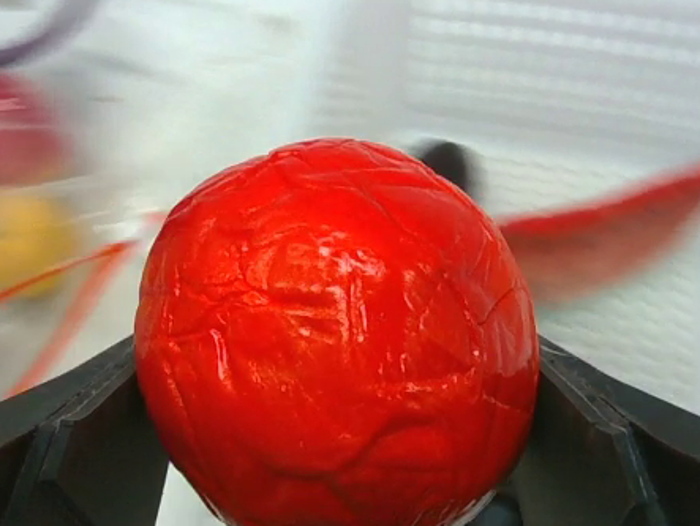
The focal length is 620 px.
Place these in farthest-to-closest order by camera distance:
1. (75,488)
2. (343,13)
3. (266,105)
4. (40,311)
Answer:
1. (266,105)
2. (40,311)
3. (343,13)
4. (75,488)

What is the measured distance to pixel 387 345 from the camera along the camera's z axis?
0.09 m

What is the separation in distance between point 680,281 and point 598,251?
0.168ft

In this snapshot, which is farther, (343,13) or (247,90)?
(247,90)

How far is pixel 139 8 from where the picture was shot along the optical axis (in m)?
0.43

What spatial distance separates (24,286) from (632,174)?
0.36 m

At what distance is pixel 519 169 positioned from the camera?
0.37 metres

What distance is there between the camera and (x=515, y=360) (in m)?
0.10

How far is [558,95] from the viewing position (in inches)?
13.77

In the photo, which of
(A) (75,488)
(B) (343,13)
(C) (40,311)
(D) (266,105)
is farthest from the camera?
(D) (266,105)

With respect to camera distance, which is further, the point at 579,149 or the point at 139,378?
the point at 579,149

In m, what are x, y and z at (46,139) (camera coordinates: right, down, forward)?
(-0.189, -0.077, 0.381)

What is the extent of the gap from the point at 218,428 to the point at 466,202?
0.192 feet

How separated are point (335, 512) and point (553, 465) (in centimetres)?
4.2

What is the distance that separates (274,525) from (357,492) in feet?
0.05

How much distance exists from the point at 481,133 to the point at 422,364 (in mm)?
304

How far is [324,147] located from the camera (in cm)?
11.6

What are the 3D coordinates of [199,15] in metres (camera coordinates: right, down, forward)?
(-0.104, -0.172, 0.425)

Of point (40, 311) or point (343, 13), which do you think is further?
point (40, 311)

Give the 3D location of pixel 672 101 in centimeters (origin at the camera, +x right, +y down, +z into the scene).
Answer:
(17.7, -8.8, 34.0)

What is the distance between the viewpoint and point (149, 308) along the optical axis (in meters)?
0.10

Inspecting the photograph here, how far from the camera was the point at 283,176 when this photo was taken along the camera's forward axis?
0.11 meters

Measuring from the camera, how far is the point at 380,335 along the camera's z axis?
0.09m
